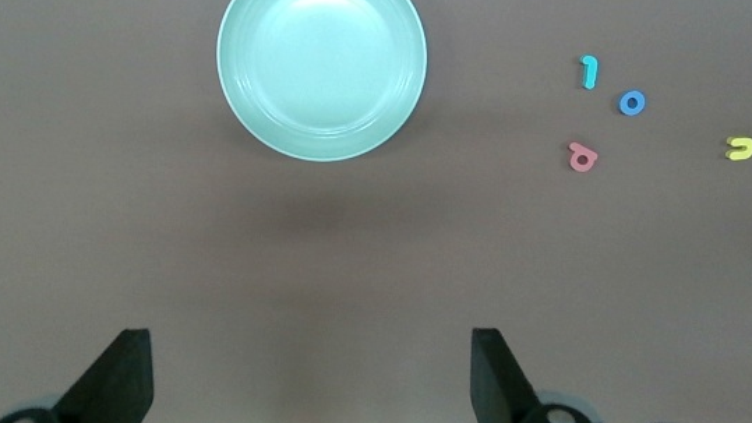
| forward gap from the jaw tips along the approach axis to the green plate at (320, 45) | 14.7 in. |
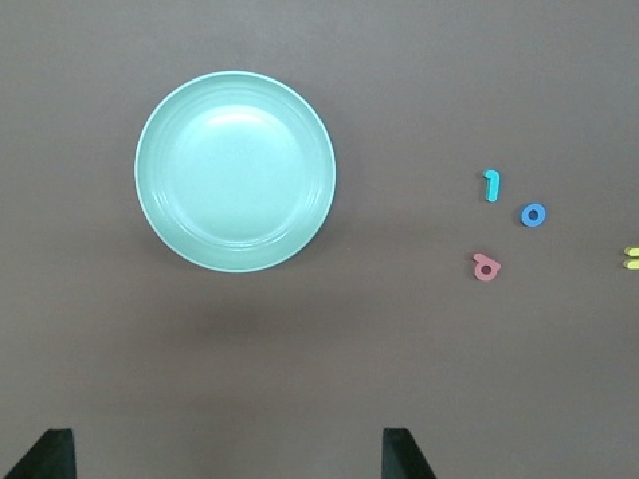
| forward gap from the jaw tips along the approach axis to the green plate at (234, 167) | 14.8 in. |
